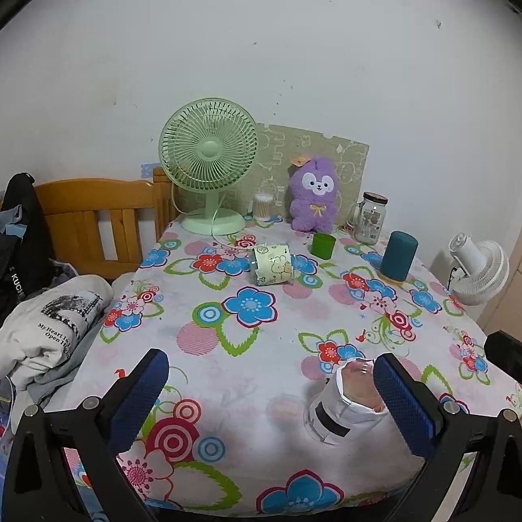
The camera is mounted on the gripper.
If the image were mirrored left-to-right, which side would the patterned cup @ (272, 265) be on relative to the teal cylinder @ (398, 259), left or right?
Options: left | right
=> right
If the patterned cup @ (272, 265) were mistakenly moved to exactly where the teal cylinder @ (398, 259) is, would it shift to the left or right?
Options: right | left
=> right
